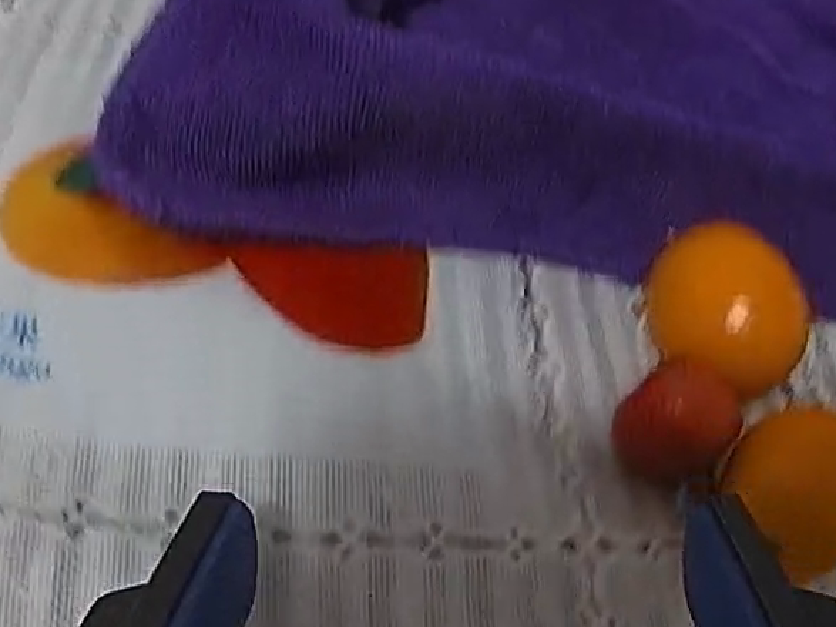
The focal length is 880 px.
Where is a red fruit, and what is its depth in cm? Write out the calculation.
Position in the image: (678, 419)
Edges: (637, 473), (716, 372)
Apparent size = sqrt((716 - 637)**2 + (473 - 372)**2) = 128 px
Real size ~ 2.3 cm
Depth = focal length * real size / apparent size = 880 * 2.3 / 128 = 15.8 cm
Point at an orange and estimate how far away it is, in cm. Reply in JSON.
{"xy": [725, 304], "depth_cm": 16.2}
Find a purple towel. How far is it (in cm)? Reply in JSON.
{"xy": [361, 71], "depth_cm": 15.3}
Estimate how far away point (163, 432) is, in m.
0.131
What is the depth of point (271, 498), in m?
0.131
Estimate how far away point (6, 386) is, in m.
0.125
